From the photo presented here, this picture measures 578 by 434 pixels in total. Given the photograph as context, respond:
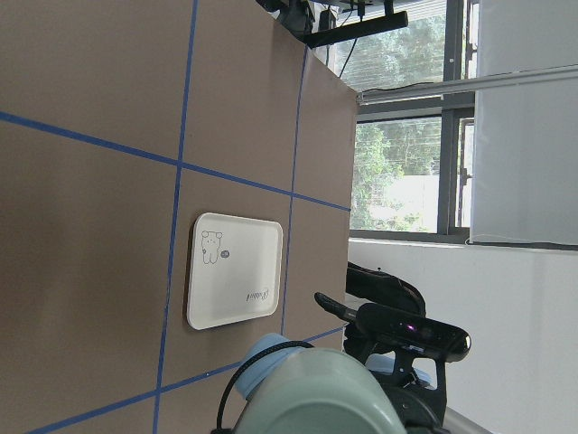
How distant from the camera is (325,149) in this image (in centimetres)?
124.4

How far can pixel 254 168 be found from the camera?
0.942 meters

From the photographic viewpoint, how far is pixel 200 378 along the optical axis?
0.812 meters

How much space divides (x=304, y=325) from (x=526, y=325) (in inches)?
56.04

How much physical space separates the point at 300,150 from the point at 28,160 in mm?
695

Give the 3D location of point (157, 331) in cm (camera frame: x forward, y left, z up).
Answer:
(71.8, 22.5, -19.3)

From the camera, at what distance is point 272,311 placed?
101.7 centimetres

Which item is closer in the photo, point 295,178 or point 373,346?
point 373,346

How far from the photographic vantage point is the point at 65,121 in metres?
0.567

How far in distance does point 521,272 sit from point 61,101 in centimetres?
213.3

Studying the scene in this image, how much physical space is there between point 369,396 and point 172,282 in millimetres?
625

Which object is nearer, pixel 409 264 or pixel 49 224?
pixel 49 224

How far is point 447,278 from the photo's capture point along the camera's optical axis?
224.0cm

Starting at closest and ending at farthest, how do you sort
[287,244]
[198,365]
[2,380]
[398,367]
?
[398,367] < [2,380] < [198,365] < [287,244]

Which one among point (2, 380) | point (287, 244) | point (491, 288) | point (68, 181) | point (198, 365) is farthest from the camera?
point (491, 288)

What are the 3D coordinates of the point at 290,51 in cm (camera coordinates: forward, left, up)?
(105.7, -0.3, 42.0)

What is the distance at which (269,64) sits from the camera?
0.980m

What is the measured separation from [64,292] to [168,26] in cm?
46.3

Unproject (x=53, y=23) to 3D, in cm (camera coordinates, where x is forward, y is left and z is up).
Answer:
(54.8, 30.9, 25.7)

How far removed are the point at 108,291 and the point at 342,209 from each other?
0.866 metres

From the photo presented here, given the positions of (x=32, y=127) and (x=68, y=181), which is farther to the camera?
(x=68, y=181)

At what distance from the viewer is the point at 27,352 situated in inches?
21.02

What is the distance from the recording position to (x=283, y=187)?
3.442 ft
